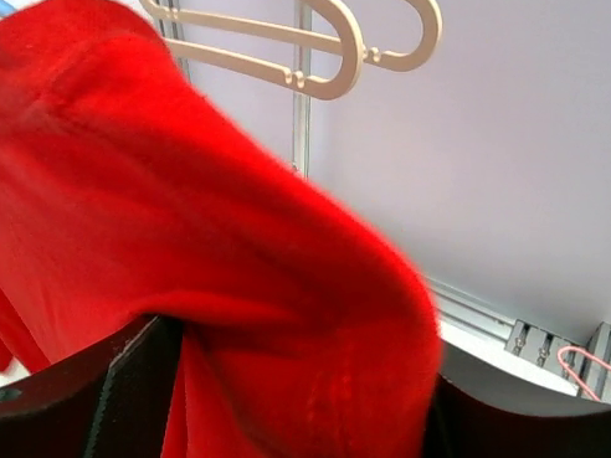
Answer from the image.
How much distance separates the camera from the spot at pixel (417, 368)?
8.5 centimetres
Let me know whether the spot at pixel (496, 85) is farther from the camera than 100 centimetres. Reply YES or NO.
NO
Estimate depth: the spot at pixel (234, 10).
71.9 centimetres
What's the distance between the spot at pixel (395, 277) and the spot at pixel (417, 368)?
1.6 centimetres
